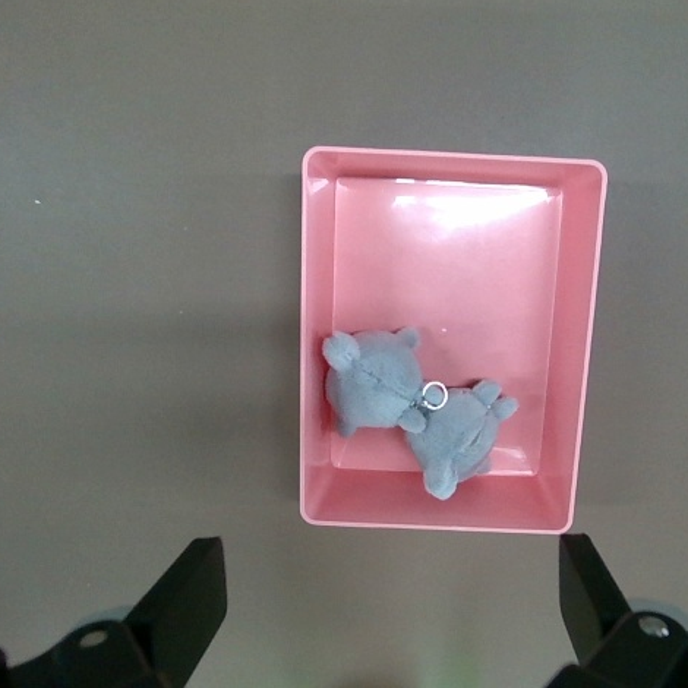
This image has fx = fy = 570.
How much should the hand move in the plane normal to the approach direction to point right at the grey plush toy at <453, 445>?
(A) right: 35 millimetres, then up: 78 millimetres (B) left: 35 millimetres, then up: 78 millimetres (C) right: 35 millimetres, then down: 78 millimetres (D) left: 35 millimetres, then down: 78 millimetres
C
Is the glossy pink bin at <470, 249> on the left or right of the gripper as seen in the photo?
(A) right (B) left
A
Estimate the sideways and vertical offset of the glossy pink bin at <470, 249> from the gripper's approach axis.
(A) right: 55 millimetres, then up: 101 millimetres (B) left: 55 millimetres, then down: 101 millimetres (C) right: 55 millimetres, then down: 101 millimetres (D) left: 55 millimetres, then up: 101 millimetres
A
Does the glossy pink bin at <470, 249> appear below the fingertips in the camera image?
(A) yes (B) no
B
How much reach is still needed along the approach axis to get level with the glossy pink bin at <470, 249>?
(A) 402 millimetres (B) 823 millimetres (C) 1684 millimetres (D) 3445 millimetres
A
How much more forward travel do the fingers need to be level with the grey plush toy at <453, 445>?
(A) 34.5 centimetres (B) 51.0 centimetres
A
